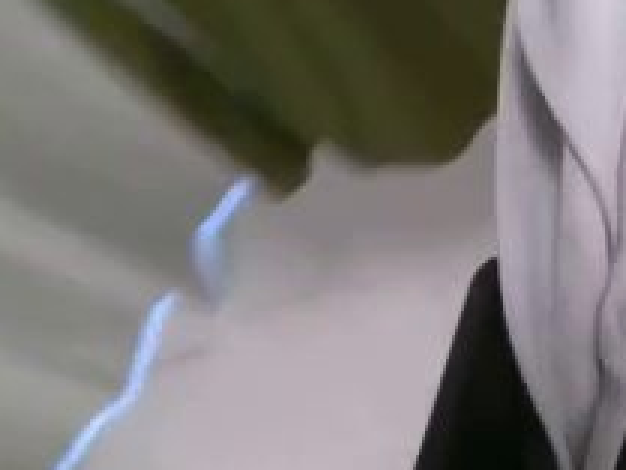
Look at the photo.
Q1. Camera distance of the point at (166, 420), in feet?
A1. about 4.7 feet

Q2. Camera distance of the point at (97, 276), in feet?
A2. about 4.6 feet

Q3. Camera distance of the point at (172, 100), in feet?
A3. about 2.4 feet

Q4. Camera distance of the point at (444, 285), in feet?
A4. about 4.2 feet

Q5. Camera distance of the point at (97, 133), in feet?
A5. about 4.3 feet

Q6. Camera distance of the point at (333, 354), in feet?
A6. about 4.4 feet

